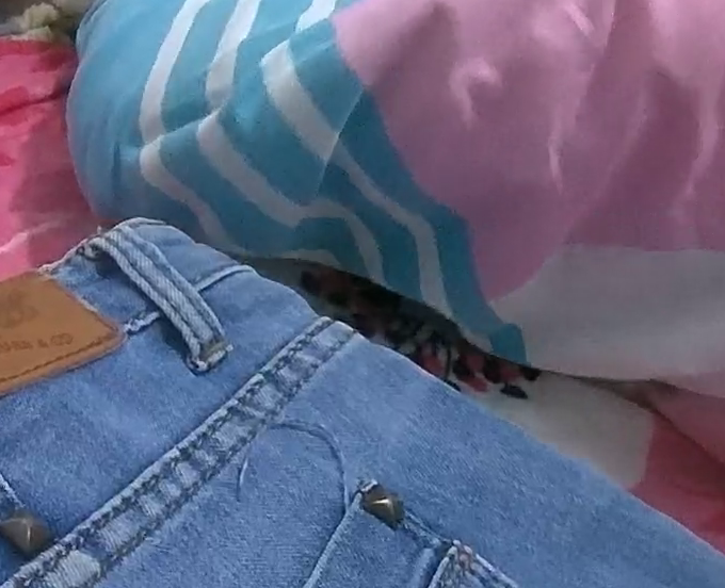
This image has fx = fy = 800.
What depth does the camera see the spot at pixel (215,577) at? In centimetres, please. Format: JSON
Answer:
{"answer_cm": 15.4}
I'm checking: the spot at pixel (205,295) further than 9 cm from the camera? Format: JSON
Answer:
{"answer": true}
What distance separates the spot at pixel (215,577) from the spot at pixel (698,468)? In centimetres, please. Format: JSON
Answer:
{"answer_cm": 23.1}
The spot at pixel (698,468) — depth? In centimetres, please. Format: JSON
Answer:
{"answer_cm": 30.9}
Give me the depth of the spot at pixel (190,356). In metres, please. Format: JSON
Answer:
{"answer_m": 0.197}
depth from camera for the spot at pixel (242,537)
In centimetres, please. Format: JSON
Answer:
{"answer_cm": 16.6}
